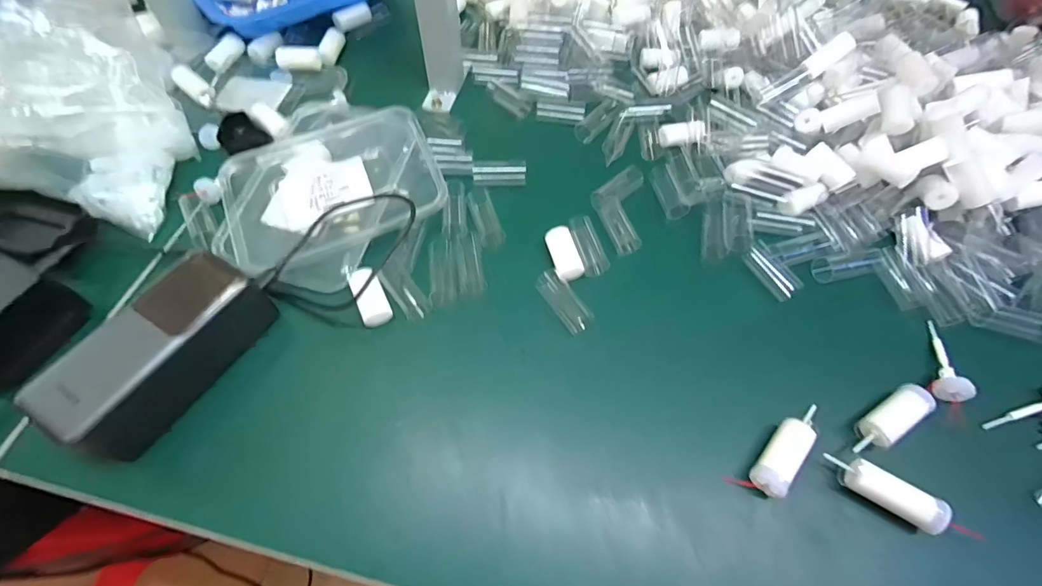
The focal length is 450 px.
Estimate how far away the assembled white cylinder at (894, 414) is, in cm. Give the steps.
Edges: (852, 451), (927, 390)
Actual span ~ 6.4 cm
Span in pixels = sqrt((927 - 852)**2 + (451 - 390)**2) = 97 px
Distance = focal length * actual span / span in pixels = 450 * 6.4 / 97 = 29.7 cm
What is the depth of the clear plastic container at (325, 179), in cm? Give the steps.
Edges: (213, 245), (440, 170)
Actual span ~ 20.2 cm
Span in pixels = sqrt((440 - 213)**2 + (245 - 170)**2) = 239 px
Distance = focal length * actual span / span in pixels = 450 * 20.2 / 239 = 38.0 cm
